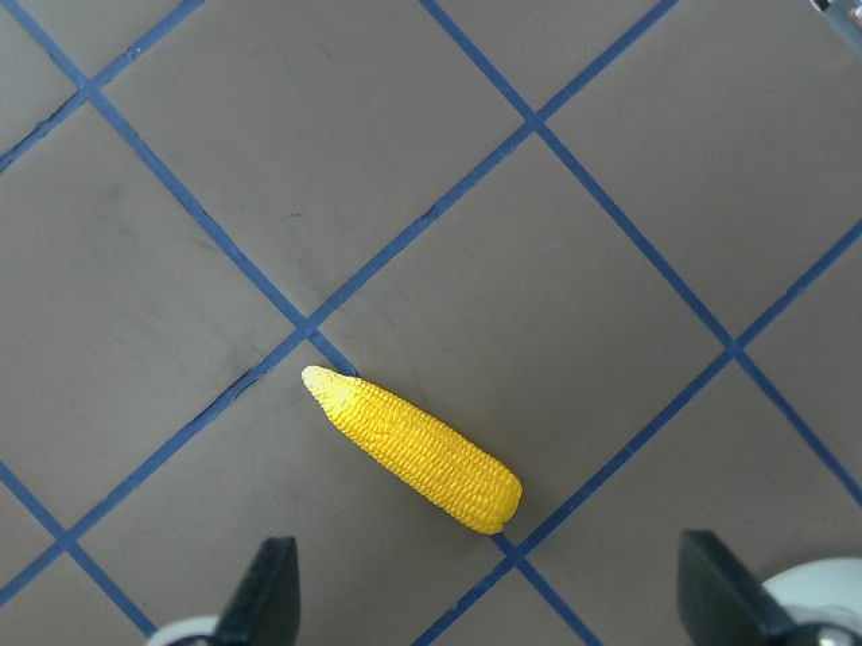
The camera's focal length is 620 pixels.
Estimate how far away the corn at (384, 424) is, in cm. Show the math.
True span ≈ 18.2 cm
Opposite edges: (304, 369), (512, 514)
Span in pixels = √((512 - 304)² + (514 - 369)²) = 254 px
Distance = focal length · true span / span in pixels = 620 · 18.2 / 254 = 44.4 cm
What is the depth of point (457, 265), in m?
0.485
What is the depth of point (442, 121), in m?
0.485
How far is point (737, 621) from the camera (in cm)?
11.7
